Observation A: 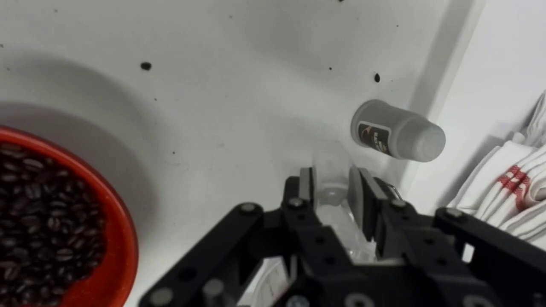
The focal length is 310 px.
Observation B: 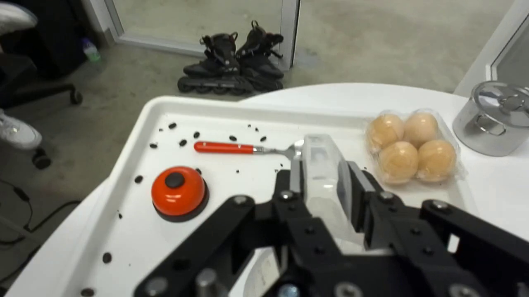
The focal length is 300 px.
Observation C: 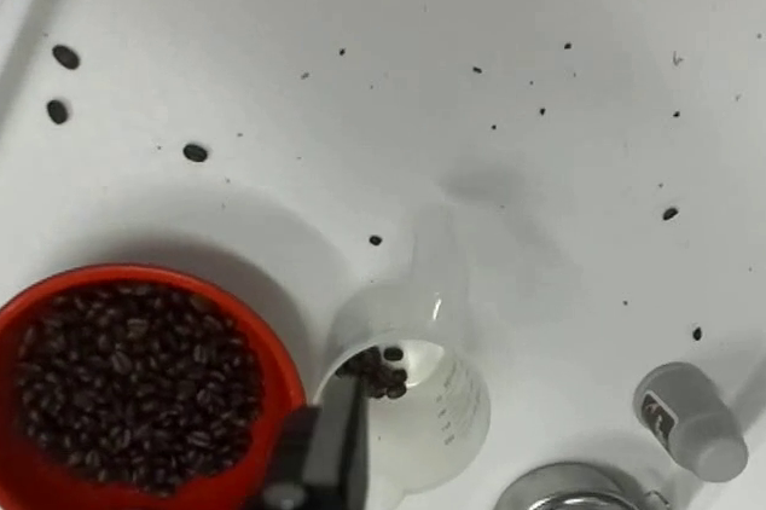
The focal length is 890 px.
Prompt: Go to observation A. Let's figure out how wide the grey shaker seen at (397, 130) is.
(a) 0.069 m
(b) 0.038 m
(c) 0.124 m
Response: b

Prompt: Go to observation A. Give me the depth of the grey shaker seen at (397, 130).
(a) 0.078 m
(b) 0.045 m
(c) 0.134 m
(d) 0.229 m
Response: d

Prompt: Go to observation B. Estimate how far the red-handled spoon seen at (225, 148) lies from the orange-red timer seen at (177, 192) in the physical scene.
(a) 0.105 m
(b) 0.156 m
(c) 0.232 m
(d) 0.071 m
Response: a

